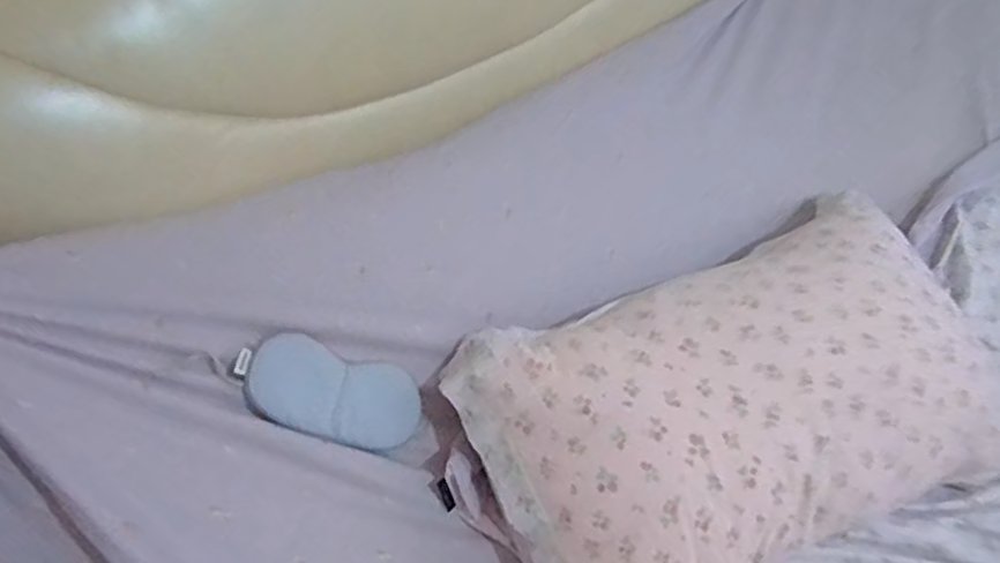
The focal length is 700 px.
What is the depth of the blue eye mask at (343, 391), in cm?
73.7
